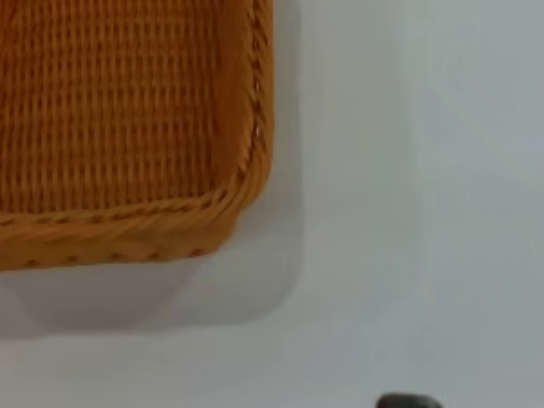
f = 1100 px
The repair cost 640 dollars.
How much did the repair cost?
The repair cost 640 dollars.
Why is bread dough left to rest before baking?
So that it can rise.
From this vantage point, how far off is the brown basket seen at (58, 27) (meters)? Reply in plain English.
Somewhere near 0.629 m.
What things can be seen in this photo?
A woven basket on a pale, plain surface and part of a small dark object at the bottom edge.
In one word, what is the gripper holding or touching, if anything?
Nothing
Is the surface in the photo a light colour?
Yes, it is.
1 m: is the surface at (141, 161) farther than that from the camera? Answer yes or no.
No
